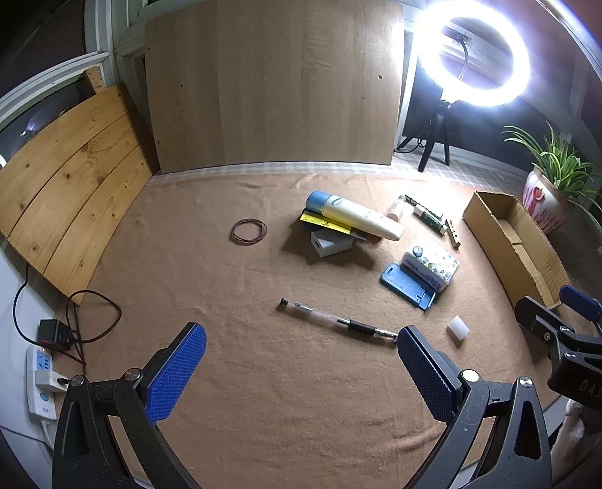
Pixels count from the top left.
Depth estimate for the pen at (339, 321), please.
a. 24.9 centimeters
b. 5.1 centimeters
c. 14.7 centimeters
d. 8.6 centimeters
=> a. 24.9 centimeters
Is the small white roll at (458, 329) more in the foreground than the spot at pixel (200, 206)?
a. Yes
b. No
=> a. Yes
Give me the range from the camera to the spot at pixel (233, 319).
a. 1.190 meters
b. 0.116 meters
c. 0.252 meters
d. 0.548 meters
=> c. 0.252 meters
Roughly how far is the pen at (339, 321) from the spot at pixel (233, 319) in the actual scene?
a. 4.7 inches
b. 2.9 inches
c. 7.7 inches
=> a. 4.7 inches
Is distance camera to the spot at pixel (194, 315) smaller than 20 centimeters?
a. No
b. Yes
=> a. No
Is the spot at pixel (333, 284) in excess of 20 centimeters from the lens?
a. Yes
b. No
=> a. Yes
